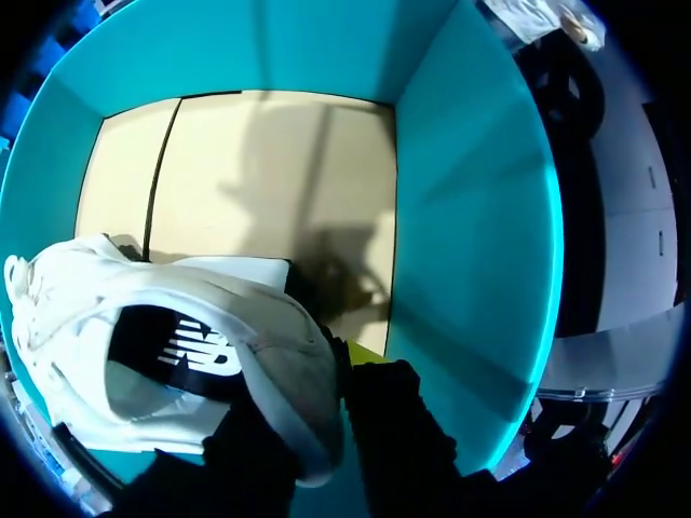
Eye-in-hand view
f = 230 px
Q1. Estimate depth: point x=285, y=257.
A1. 16.7 centimeters

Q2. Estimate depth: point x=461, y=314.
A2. 9.2 centimeters

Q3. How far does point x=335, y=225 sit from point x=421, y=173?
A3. 7.4 centimeters

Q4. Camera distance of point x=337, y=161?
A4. 17.2 centimeters

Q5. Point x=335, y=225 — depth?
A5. 17.3 centimeters

